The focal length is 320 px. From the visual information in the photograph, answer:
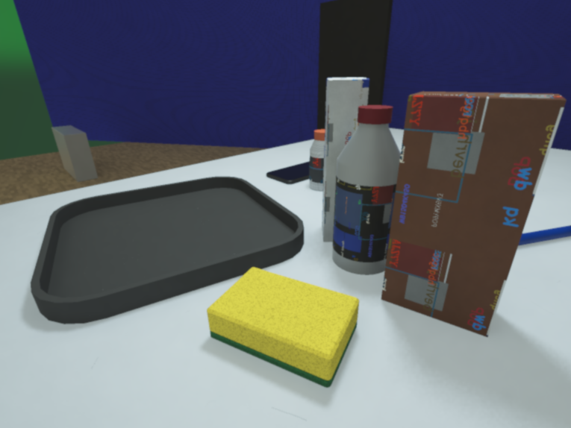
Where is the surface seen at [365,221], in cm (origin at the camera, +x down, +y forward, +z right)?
(0.7, 29.8, 7.5)

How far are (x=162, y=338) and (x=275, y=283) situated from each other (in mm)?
98

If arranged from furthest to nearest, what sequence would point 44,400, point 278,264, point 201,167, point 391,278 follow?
1. point 201,167
2. point 278,264
3. point 391,278
4. point 44,400

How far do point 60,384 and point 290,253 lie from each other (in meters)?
0.220

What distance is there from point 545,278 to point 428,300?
14.8cm

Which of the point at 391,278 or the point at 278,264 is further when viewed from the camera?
the point at 278,264

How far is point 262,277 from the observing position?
0.274 m

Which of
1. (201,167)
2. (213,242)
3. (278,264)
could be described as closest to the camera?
(278,264)

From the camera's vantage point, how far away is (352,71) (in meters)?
2.395

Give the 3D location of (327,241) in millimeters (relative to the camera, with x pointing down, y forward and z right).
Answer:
(33, 384, 50)

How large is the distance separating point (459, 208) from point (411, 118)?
7.1cm

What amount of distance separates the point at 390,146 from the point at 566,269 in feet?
0.755

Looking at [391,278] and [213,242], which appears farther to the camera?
[213,242]

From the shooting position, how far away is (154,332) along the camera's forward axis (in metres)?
0.256

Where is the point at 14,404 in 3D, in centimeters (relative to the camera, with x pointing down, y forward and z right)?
(12.1, 20.1, -17.2)

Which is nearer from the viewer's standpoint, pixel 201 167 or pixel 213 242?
pixel 213 242

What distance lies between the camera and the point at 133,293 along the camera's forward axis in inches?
10.84

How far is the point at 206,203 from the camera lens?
496mm

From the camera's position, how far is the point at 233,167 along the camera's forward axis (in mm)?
693

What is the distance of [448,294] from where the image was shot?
250mm

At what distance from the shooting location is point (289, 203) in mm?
498

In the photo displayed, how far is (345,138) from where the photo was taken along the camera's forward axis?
0.333 m

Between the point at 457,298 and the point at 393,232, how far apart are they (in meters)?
0.070
